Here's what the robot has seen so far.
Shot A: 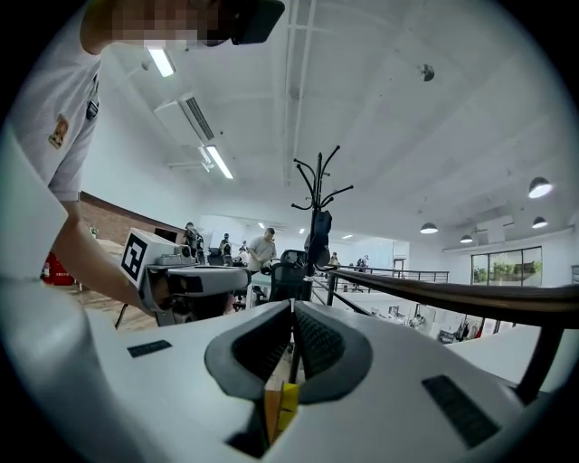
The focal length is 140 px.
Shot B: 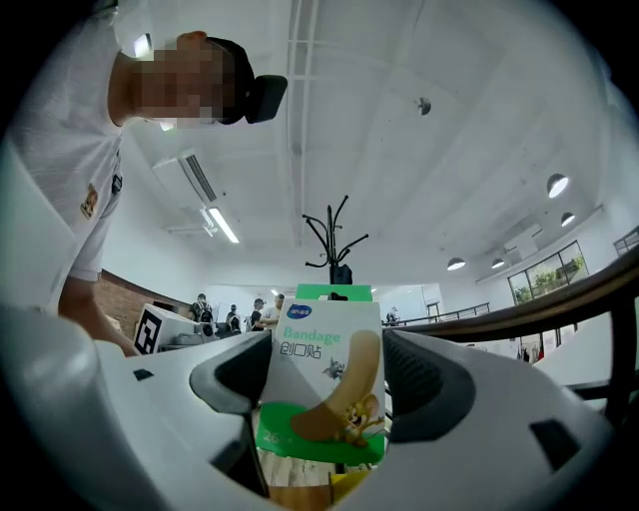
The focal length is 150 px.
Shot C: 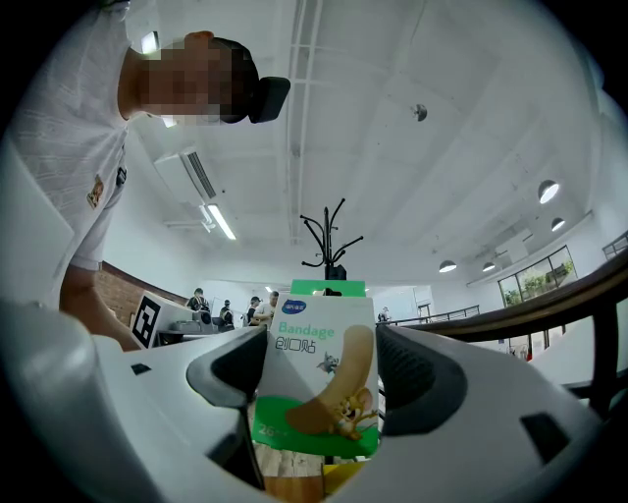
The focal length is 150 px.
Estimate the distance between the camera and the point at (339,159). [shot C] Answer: The estimated depth of the point at (339,159) from the camera is 2.53 m.
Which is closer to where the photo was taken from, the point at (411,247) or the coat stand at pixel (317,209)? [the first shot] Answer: Comparing the point at (411,247) with the coat stand at pixel (317,209), the nearer to the camera is the coat stand at pixel (317,209).
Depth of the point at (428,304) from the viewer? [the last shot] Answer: Along the camera's viewing axis, the point at (428,304) is 4.82 m out.
